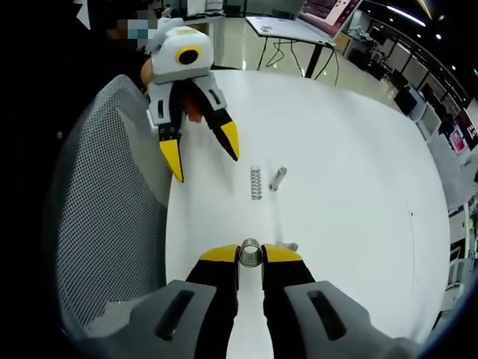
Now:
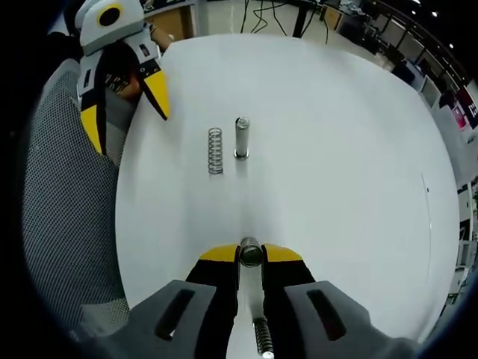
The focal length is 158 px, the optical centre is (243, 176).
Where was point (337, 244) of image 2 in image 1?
[333, 251]
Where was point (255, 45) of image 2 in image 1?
[280, 88]
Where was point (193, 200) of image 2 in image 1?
[240, 216]
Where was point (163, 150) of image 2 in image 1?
[214, 177]
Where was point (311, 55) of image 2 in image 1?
[324, 99]
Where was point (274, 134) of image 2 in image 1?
[295, 173]
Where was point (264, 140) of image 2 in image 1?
[288, 178]
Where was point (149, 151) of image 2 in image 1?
[202, 176]
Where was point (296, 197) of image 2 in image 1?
[308, 218]
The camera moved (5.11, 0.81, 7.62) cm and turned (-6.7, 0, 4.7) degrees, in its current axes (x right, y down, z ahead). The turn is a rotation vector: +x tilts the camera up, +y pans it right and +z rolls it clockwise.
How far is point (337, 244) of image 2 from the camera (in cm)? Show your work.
Match in image 1: (333, 251)
Lens distortion: too large to triangulate
Depth by eye ≈ 14.3 cm
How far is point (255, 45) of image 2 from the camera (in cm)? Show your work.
Match in image 1: (280, 88)
Lens distortion: too large to triangulate
Depth by eye ≈ 27.4 cm
